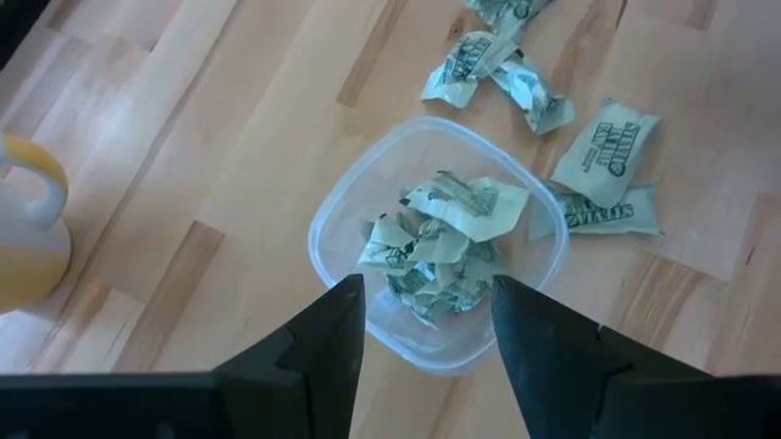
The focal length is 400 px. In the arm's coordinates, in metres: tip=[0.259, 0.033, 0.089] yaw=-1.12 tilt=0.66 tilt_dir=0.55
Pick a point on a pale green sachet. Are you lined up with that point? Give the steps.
Pale green sachet: at (601, 162)
Going straight down, the gripper lands at: (429, 313)
Offset right in the picture: about 0.084 m
Offset up in the picture: about 0.070 m
Picture right, in the arm's axes = (cos(yaw), sin(yaw)) = (cos(-1.12), sin(-1.12)) = (0.436, -0.900)
Picture up, in the arm's axes = (-sin(yaw), cos(yaw)) = (0.900, 0.436)
Move = offset right * picture right + offset up * picture up = 0.084 * (0.436, -0.900) + 0.070 * (0.900, 0.436) = (0.100, -0.045) m
New position = tip + move = (0.259, 0.033) + (0.100, -0.045) = (0.359, -0.012) m
Length of the move = sqrt(0.100^2 + (-0.045)^2) = 0.110 m
Lined up (within 0.02 m)? 0.110 >= 0.02, so no
